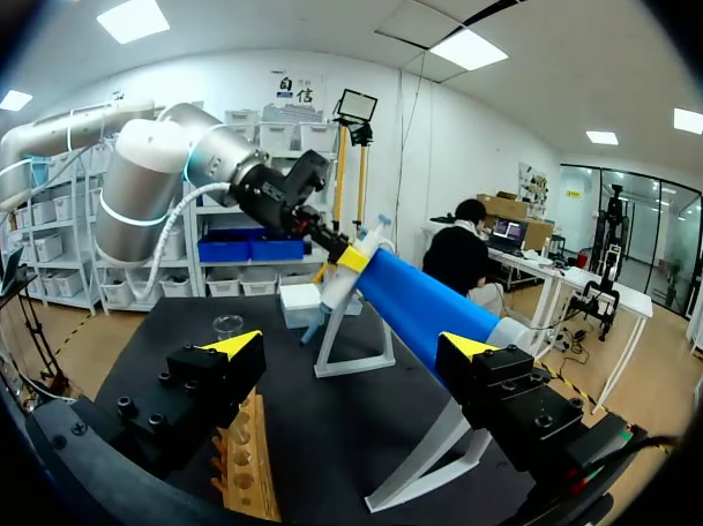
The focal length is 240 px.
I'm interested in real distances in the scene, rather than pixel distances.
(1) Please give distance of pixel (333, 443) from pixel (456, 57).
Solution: approximately 2876 mm
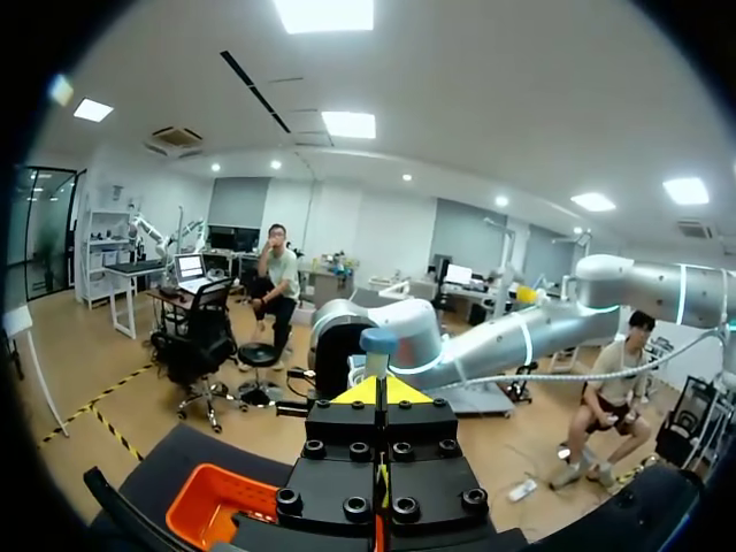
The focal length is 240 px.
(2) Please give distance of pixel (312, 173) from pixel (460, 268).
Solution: approximately 3565 mm
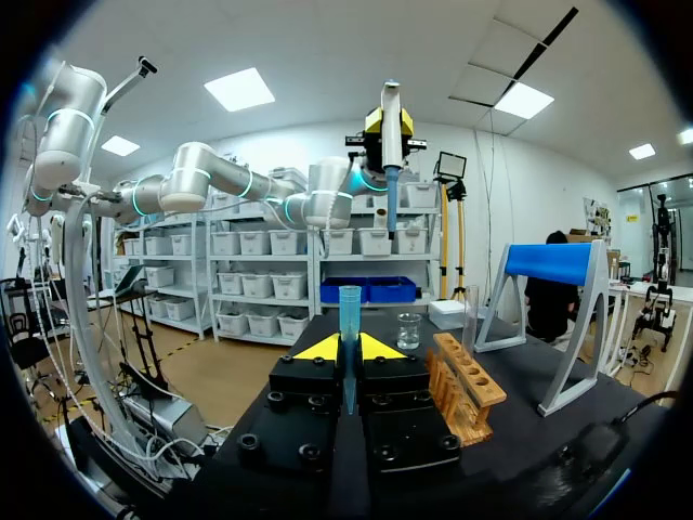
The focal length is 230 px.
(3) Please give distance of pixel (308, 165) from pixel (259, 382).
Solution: approximately 2347 mm
